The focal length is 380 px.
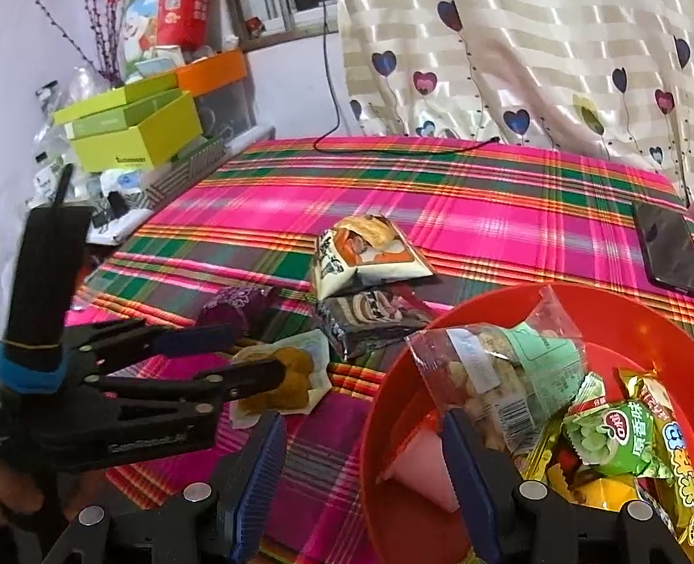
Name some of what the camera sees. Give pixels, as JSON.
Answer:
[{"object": "red bowl", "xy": [687, 370]}]

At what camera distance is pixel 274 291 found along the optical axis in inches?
12.31

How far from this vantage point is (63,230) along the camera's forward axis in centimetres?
10.8

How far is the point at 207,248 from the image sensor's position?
424 mm

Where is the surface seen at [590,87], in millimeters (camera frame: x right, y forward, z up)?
(388, 460, 332)

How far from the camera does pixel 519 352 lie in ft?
0.552

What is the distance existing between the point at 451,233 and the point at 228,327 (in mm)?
233

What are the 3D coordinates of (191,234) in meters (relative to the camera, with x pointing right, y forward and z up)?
(-0.203, 0.462, 0.065)

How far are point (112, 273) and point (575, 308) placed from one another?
515 millimetres

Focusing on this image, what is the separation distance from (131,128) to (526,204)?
61.1cm

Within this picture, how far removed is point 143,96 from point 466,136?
2.004 ft

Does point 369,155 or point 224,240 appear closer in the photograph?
point 224,240

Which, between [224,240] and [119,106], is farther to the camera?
[119,106]

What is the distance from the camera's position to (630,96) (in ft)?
1.473

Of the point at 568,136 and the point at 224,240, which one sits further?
the point at 568,136

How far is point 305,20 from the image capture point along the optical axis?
0.691m

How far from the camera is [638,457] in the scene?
11.9 centimetres

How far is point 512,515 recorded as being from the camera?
0.204ft
